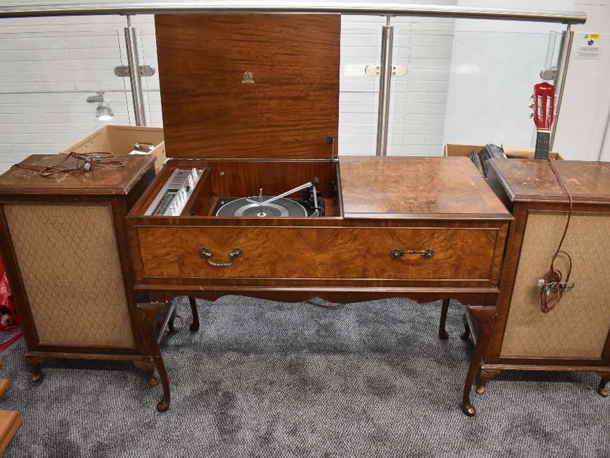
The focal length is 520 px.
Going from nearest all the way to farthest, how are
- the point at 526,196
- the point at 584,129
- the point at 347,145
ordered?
the point at 526,196 → the point at 584,129 → the point at 347,145

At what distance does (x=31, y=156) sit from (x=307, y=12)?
1069 mm

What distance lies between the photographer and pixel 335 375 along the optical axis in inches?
75.4

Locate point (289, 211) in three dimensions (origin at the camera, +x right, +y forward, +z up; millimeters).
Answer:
(-48, 1670, 56)

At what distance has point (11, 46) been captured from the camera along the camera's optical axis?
305 centimetres

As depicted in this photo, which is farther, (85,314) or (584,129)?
(584,129)

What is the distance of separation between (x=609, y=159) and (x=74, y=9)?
9.28ft

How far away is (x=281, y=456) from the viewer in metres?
1.59

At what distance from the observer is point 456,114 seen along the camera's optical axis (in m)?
3.40

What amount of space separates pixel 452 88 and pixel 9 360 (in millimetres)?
2902

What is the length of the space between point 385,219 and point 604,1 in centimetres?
204

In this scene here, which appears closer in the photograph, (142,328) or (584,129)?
(142,328)

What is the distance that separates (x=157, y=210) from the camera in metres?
1.53

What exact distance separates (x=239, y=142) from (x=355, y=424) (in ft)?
3.38

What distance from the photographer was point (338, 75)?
5.72ft

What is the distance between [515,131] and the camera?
266 centimetres

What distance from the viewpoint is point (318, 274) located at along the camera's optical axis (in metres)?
1.51

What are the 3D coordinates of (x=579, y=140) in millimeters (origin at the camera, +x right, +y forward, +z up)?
(1491, 2806, 478)

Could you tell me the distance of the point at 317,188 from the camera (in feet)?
5.73

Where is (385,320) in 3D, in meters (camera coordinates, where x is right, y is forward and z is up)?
(0.34, 2.21, -0.39)

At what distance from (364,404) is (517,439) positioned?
19.5 inches

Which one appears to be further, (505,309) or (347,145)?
(347,145)

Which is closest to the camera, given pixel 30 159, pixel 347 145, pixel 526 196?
pixel 526 196
